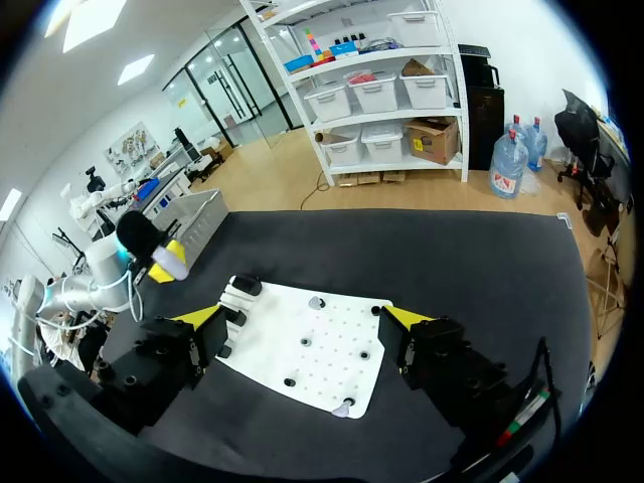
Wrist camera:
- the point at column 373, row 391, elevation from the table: 0 cm
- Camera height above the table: 28 cm
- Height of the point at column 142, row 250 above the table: 17 cm
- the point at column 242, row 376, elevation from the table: 0 cm
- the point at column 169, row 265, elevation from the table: 16 cm
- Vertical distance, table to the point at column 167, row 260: 17 cm
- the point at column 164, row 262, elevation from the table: 17 cm
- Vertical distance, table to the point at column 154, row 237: 17 cm
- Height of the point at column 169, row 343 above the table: 23 cm
